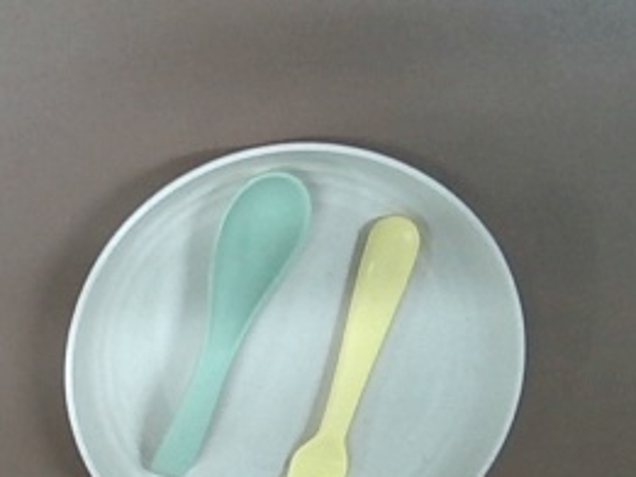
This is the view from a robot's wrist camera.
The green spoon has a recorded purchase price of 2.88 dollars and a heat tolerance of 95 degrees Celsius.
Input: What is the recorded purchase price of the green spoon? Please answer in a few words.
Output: 2.88 dollars
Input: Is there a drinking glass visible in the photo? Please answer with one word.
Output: No
Input: What is the depth value of the spot at pixel (x=525, y=62)?
Output: Roughly 16.8 inches.
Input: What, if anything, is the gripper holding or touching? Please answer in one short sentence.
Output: No gripper is visible in the photo, and nothing is seen being held.
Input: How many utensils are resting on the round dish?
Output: Two utensils
